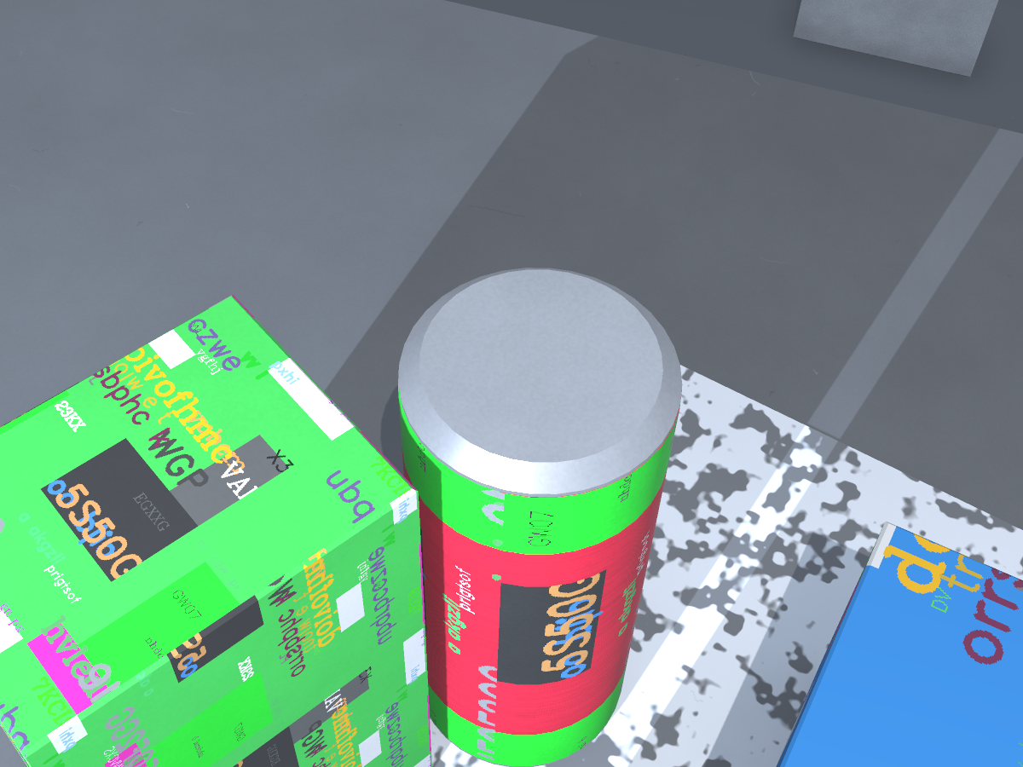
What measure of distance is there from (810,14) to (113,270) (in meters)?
1.265

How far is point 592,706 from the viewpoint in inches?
13.13

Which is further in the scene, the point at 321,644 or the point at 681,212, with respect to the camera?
the point at 681,212

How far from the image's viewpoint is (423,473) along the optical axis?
0.263 metres

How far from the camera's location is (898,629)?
0.296 meters

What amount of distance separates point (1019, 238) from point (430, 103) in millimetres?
205

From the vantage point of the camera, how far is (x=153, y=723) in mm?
238

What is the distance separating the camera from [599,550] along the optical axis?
0.270 metres

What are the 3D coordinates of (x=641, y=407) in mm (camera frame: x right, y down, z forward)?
(23, 4, 255)

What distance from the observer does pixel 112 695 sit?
8.82 inches

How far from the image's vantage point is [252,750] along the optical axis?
272 millimetres

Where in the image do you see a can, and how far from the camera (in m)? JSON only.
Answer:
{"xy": [534, 501], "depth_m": 0.250}

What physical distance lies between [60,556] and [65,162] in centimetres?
27.1

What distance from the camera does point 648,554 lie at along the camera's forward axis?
30.0cm

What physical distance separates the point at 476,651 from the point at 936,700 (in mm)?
95

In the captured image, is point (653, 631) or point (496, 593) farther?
point (653, 631)

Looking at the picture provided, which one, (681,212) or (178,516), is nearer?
(178,516)

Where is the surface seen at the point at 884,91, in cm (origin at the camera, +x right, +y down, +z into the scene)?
(40.9, -32.0, 155.2)
